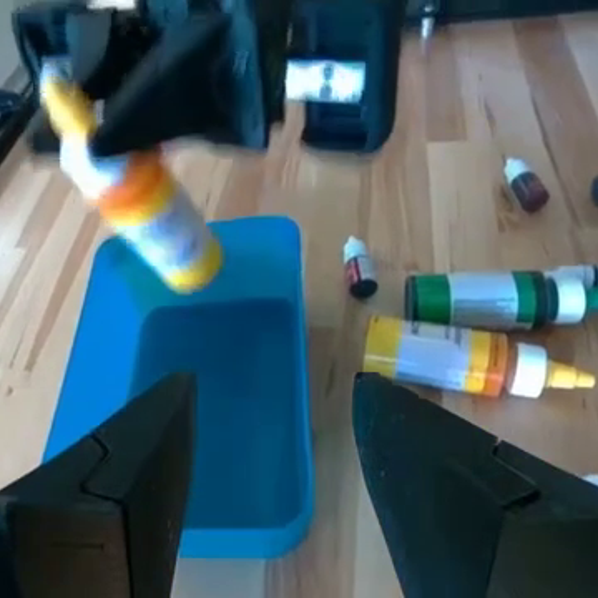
To slide the small food coloring bottle at (x=529, y=191) toward the centre of the photo, which side of it should I push, left or right? right
Printing this photo line by line beginning at the top, would the yellow bottle at (x=467, y=359) start printing later than the small food coloring bottle at (x=529, y=191)? yes
Cropping away the lower part of the picture bit by bit, which of the yellow bottle at (x=467, y=359) or the small food coloring bottle at (x=529, y=191) is the last to remain? the small food coloring bottle
On a round trip from its current spot to the yellow bottle at (x=467, y=359) and back, does the gripper's outbound leg head left in the camera view? no
